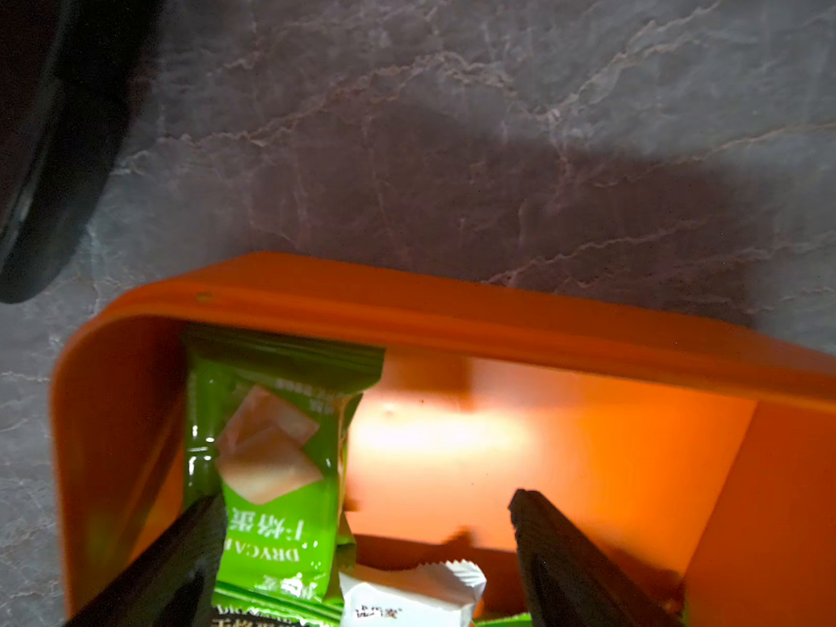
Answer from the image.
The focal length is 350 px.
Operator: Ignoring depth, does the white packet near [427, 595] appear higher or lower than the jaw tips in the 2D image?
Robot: Lower.
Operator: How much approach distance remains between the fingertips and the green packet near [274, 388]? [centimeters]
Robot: About 0.7 cm.
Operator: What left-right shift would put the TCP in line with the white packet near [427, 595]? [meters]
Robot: 0.020 m to the right.
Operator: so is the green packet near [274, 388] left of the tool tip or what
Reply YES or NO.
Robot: YES.
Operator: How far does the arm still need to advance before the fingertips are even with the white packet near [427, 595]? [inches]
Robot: About 0.2 in.
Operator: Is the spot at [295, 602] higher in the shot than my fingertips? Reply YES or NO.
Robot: NO.
